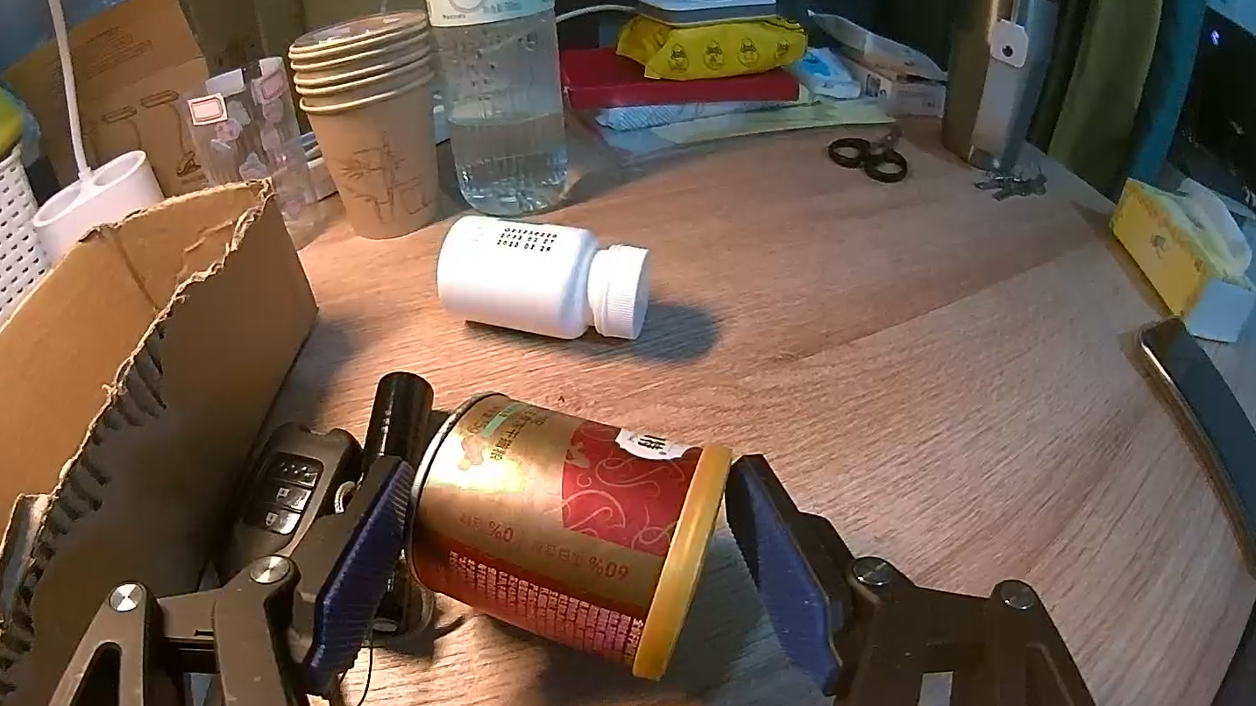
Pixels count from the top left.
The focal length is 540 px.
[request] What's the actual width across the white pill bottle, in inches?
[reply] 1.6in
[request] Identify whichever of the torn brown cardboard box at column 146, row 359 and the white pill bottle lies farther from the camera.
[reply] the white pill bottle
